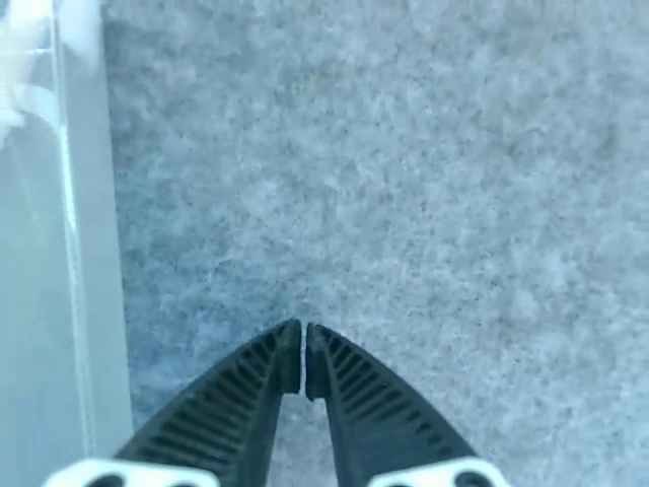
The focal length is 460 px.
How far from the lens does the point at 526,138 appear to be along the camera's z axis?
0.511 ft

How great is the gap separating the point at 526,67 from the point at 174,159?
0.408 feet

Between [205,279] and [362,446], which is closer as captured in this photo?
[362,446]

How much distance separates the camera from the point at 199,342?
0.477ft

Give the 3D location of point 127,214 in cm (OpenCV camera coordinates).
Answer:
(-6.8, -1.0, 14.9)

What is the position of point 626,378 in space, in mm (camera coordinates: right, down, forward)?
(93, 43, 147)

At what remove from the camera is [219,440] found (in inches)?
3.44

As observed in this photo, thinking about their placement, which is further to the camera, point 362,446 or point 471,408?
point 471,408

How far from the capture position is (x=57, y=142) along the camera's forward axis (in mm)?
150

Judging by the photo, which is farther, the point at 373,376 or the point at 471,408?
the point at 471,408

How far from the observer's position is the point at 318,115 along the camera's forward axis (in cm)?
15.4

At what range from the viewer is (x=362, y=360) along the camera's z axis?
111 mm

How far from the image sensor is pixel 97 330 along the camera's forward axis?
0.14 metres

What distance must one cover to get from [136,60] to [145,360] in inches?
3.89

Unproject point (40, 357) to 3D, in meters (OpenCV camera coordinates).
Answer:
(-0.087, 0.033, 0.133)

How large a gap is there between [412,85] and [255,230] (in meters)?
0.07

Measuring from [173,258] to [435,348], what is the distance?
8.9 cm

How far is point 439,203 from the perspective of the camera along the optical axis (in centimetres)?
15.2

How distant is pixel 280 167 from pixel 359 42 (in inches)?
2.04

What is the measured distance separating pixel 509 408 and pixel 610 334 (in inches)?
1.62

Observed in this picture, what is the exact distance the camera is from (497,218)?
0.498 ft
